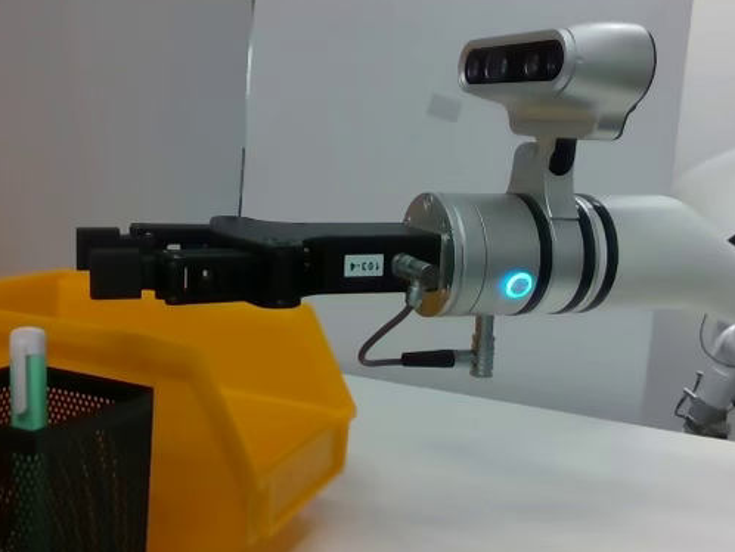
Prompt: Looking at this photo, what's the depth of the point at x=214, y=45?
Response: 81.3 cm

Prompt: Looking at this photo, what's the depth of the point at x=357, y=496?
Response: 56.8 cm

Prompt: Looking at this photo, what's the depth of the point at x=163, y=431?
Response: 42.6 cm

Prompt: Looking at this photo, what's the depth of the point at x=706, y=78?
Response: 219.1 cm

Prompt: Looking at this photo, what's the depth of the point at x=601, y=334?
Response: 83.8 cm

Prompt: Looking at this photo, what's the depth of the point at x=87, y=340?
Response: 43.0 cm

